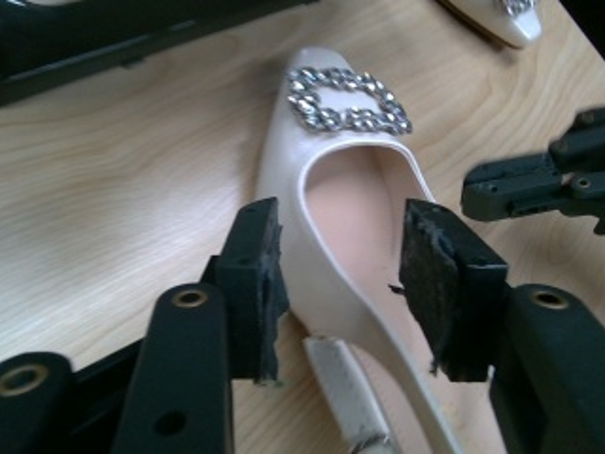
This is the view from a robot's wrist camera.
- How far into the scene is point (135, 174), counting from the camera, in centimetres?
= 17.6
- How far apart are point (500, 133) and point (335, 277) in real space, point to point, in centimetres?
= 23.4
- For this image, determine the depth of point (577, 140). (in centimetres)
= 19.2
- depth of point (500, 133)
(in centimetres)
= 30.2
